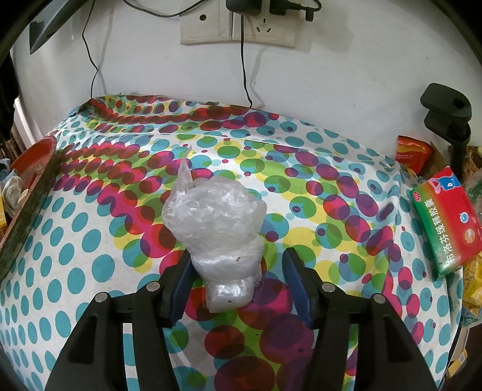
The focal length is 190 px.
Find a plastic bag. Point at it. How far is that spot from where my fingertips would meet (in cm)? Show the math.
Where the fingertips would meet: at (242, 255), depth ~ 12.9 cm
Plastic bag: at (213, 216), depth ~ 8.6 cm
Ahead = object depth - fingertip depth = 8.6 - 12.9 = -4.3 cm
Right of the fingertips ~ -1.4 cm
Down from the fingertips ~ -3.1 cm
Distance = sqrt(ahead**2 + right**2 + down**2) = sqrt((-4.3)**2 + (-1.4)**2 + (-3.1)**2) = 5.5 cm
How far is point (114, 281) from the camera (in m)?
0.107
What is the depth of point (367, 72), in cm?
15.4
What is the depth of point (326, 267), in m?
0.121
